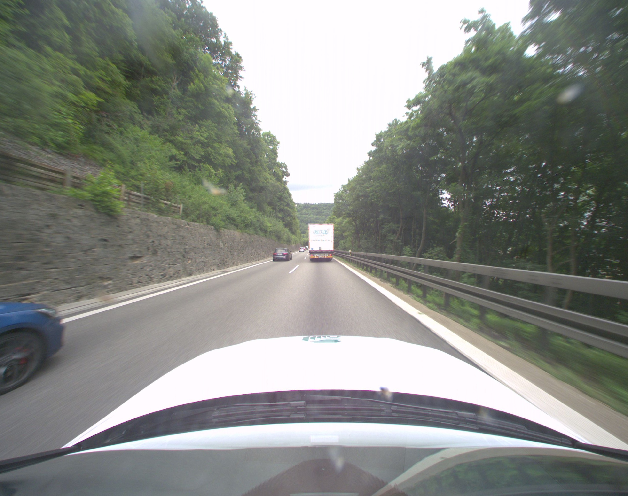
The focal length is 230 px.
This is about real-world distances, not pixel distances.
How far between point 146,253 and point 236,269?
7276 mm

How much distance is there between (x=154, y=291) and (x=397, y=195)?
21.4m

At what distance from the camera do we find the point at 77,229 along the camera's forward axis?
701cm

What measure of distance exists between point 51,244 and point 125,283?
234 cm

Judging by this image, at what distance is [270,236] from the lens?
3730 centimetres

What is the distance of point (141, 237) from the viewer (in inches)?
373

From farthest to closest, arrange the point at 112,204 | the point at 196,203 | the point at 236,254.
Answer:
the point at 236,254, the point at 196,203, the point at 112,204

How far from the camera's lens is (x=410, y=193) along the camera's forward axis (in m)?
20.1

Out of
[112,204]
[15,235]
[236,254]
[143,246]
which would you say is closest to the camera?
[15,235]

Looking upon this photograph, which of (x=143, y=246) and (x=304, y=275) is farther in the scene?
(x=304, y=275)

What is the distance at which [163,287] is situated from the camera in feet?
30.3

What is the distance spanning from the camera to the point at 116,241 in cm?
827

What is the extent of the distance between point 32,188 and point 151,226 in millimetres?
4113

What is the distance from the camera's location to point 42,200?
20.7 feet

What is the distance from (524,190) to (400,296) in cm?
1261

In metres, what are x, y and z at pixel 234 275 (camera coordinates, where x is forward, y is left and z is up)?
(12.97, 4.66, -1.58)

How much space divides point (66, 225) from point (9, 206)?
1.21 meters

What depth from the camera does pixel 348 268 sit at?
1625 cm

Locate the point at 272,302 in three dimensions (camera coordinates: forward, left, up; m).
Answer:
(6.44, 1.24, -1.52)

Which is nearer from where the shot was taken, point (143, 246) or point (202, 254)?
point (143, 246)

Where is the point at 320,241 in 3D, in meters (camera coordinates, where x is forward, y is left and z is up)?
(23.26, -0.22, 0.51)

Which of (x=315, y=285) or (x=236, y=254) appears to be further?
(x=236, y=254)

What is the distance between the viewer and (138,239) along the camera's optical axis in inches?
367
